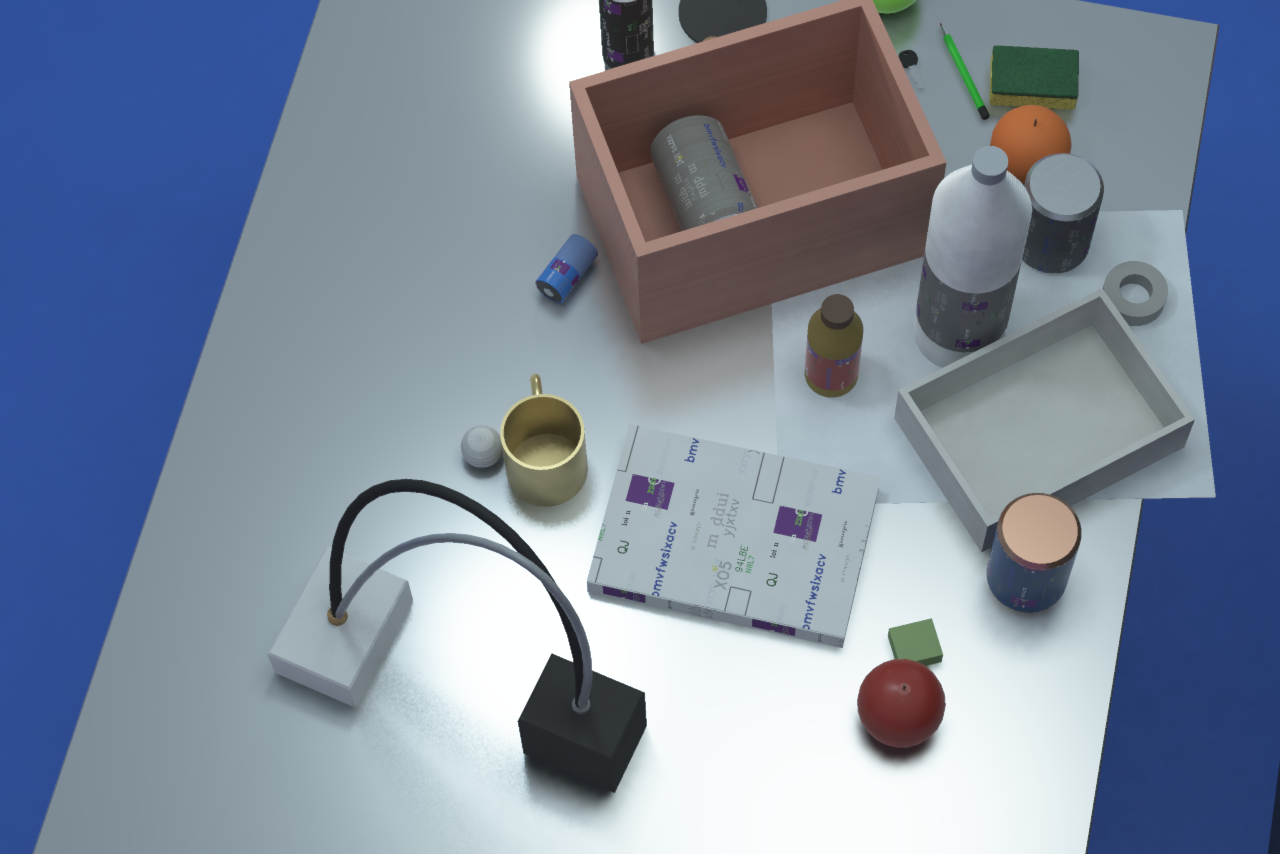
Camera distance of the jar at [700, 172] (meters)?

In this image, the depth of the jar at [700, 172] is roughly 2.52 m.

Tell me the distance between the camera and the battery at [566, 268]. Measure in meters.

The battery at [566, 268] is at a depth of 2.55 m.

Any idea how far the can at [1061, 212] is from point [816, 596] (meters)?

A string stretched from the can at [1061, 212] to point [816, 596] would measure 0.43 m.

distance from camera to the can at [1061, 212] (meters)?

In camera coordinates, the can at [1061, 212] has a depth of 2.47 m.

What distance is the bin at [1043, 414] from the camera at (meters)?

The photo places the bin at [1043, 414] at a depth of 2.50 m.

